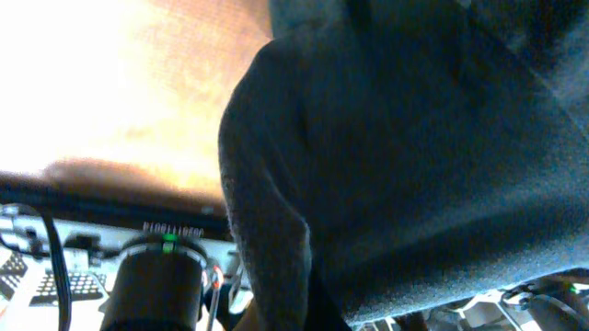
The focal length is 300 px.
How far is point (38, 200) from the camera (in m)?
0.201
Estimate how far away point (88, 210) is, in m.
0.210
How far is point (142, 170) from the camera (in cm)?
21.3
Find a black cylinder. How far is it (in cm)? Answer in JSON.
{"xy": [154, 300], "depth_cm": 19.2}
